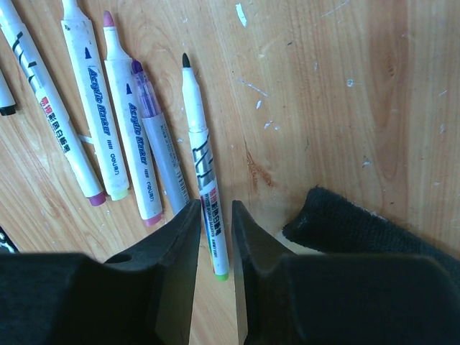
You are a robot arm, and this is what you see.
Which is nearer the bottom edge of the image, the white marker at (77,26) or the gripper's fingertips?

The gripper's fingertips

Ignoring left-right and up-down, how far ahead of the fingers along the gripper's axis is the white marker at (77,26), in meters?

About 0.045 m

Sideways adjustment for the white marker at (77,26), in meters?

Left: 0.060 m

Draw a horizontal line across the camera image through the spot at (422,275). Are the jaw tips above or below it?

Above

